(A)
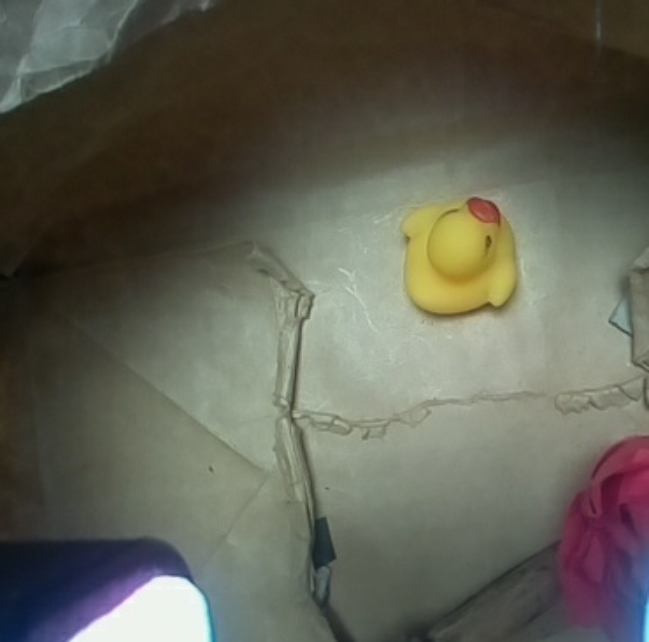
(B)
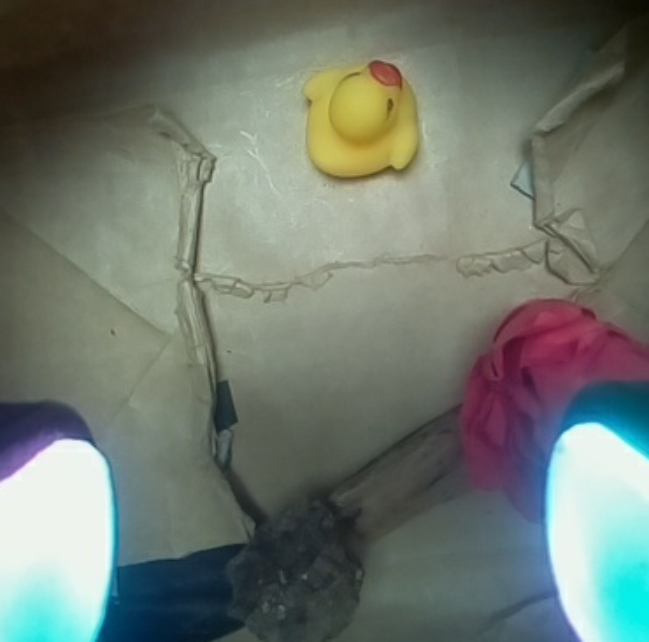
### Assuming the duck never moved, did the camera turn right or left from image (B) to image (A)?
Left.

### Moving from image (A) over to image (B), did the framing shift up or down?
Down.

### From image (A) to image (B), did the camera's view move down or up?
Down.

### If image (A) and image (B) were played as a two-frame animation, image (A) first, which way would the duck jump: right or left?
Left.

